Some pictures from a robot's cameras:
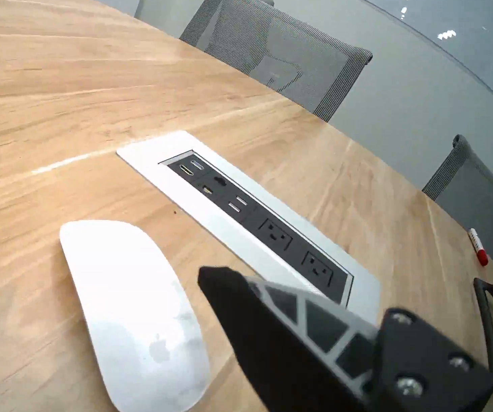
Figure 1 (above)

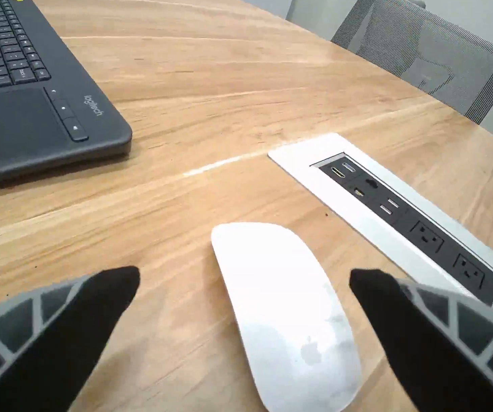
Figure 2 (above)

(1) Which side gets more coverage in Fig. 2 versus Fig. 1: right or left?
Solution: left
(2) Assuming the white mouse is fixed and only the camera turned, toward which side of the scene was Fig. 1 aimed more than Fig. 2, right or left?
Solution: right
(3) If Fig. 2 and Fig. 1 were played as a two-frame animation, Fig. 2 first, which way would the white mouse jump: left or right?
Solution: left
